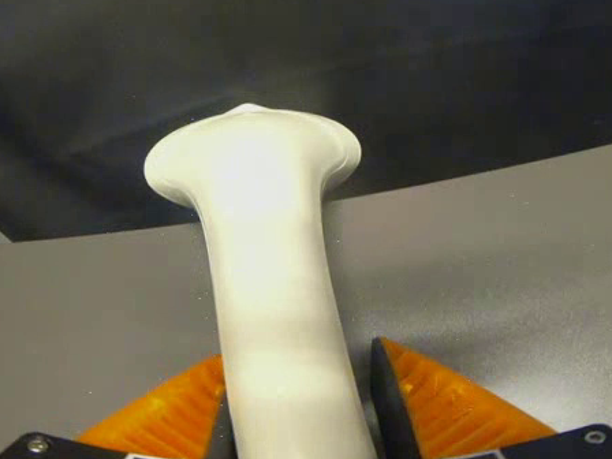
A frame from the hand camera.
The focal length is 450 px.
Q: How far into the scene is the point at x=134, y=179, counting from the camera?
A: About 72 cm
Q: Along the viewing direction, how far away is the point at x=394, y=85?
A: About 68 cm
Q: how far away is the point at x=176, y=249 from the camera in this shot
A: About 22 cm
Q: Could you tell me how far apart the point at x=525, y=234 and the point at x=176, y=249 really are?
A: About 17 cm
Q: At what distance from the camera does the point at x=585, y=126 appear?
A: About 73 cm
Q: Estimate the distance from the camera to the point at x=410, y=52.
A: About 63 cm
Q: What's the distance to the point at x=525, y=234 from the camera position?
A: About 19 cm
